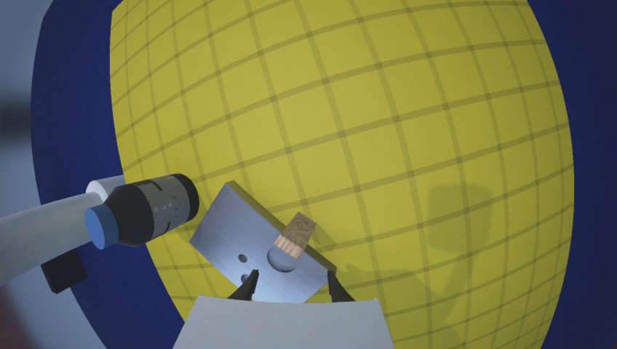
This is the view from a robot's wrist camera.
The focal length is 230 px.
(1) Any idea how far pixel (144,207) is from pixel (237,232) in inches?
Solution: about 3.1 in
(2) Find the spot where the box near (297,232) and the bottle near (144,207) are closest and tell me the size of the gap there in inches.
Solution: about 3.7 in
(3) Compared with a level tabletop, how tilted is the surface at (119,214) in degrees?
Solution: about 60 deg
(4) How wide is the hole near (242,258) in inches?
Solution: about 0.3 in
